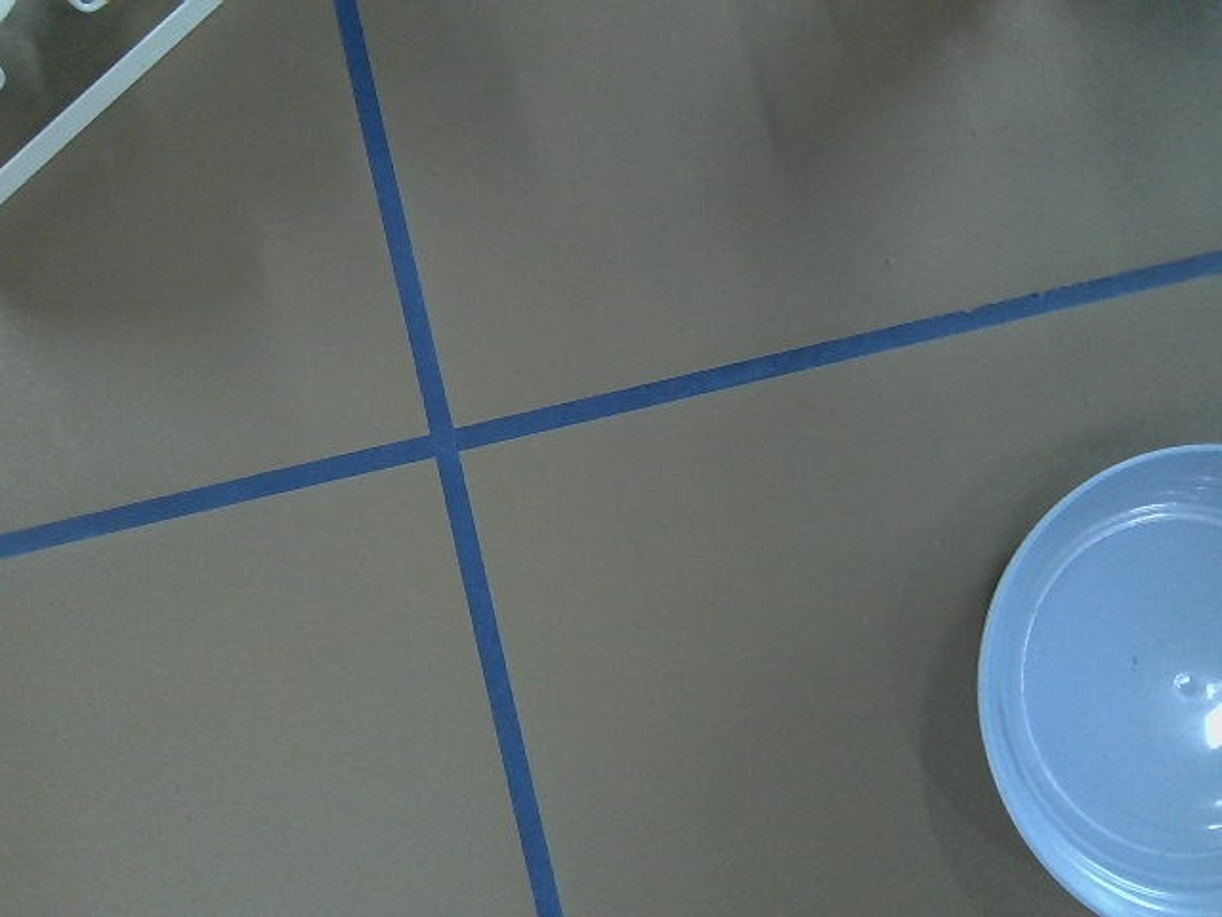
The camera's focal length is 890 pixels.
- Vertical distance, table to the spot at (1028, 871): 0.0 inches
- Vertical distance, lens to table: 15.5 inches
